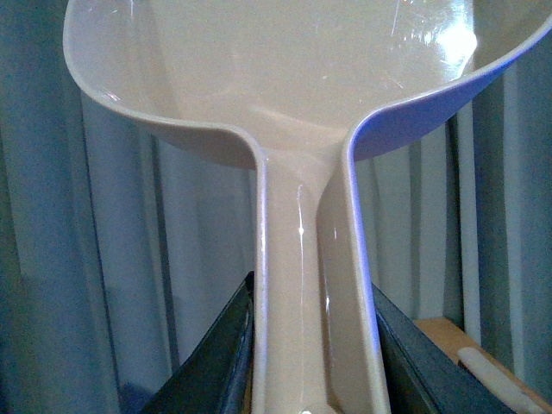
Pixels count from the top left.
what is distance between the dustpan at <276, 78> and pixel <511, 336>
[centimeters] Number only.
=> 76.7
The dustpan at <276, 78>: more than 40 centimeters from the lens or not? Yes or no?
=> no
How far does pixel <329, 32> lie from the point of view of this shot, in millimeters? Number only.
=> 184
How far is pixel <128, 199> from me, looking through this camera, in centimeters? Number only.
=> 66.4
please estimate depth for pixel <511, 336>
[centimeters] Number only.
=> 68.9
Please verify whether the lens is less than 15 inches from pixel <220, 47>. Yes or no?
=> yes
